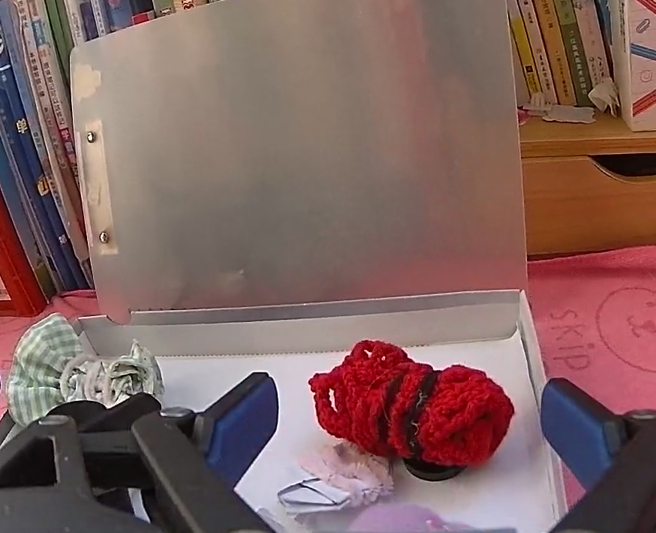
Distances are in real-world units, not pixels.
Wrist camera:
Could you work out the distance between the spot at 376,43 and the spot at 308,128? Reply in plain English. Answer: I'd say 67 millimetres.
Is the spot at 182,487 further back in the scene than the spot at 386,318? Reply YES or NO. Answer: NO
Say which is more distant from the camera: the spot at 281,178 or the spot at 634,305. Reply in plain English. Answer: The spot at 281,178 is the more distant one.
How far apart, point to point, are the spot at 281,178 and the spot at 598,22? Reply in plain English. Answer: 242 millimetres or so.
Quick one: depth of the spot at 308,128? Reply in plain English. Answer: That's 338 millimetres.
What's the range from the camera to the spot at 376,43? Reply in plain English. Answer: Maybe 308 millimetres.
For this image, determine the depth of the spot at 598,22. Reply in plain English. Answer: Estimated at 325 millimetres.
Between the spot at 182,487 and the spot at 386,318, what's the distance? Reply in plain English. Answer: Roughly 243 millimetres.
